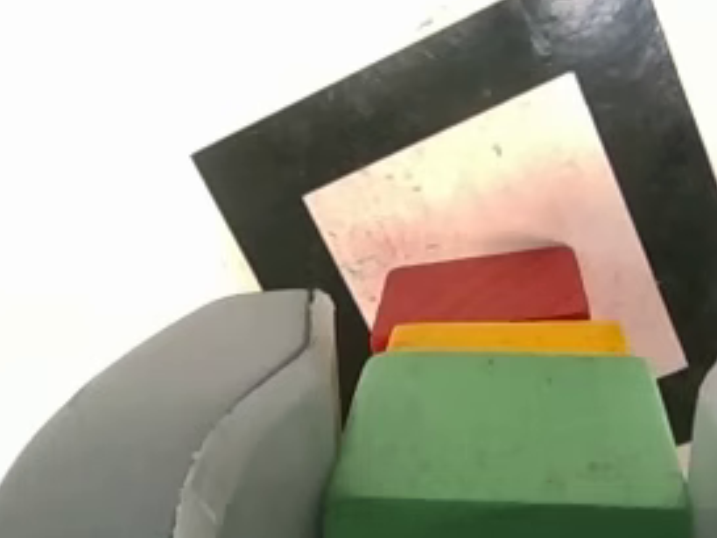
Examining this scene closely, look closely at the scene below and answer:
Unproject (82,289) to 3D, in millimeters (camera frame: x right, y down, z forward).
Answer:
(-64, 5, 239)

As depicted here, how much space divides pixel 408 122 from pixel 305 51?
2.5 cm

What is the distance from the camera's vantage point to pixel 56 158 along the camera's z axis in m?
0.229

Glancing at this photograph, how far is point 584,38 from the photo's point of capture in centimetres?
20.9

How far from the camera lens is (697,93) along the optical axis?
210 millimetres

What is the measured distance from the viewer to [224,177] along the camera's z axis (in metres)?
0.226

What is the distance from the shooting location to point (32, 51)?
8.74 inches

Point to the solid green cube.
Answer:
(505, 531)

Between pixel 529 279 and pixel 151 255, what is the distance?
85mm

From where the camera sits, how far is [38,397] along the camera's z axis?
0.820 feet

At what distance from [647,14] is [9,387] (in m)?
0.168

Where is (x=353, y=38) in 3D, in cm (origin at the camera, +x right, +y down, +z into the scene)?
(-0.1, -4.6, 21.4)

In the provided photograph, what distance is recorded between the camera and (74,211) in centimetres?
23.3

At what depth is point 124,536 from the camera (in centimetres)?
7.9

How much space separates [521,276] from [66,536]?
0.143m
